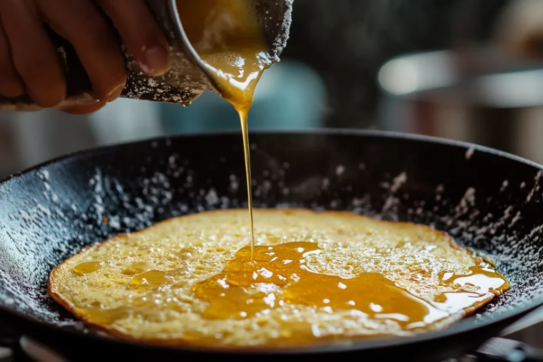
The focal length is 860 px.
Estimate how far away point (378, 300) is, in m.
0.352
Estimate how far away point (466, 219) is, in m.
0.420
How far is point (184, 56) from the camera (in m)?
0.341
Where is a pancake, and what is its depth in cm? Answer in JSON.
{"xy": [276, 284], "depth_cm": 36.3}
